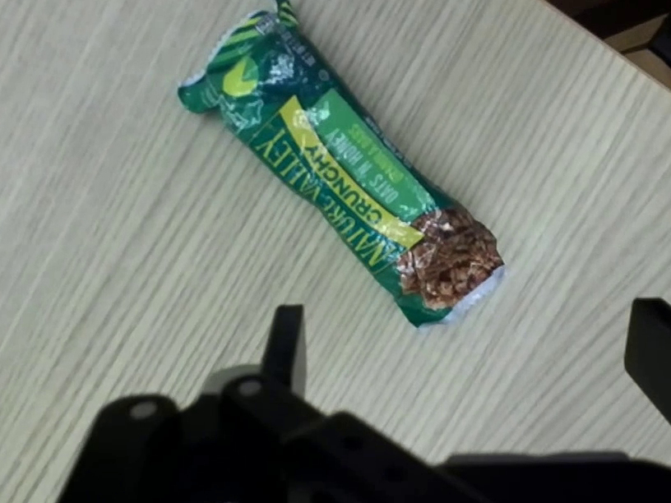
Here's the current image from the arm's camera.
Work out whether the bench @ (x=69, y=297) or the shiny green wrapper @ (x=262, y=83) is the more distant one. bench
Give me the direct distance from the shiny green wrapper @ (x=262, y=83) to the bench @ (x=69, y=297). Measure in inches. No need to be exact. 5
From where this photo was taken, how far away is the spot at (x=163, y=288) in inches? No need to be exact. 9
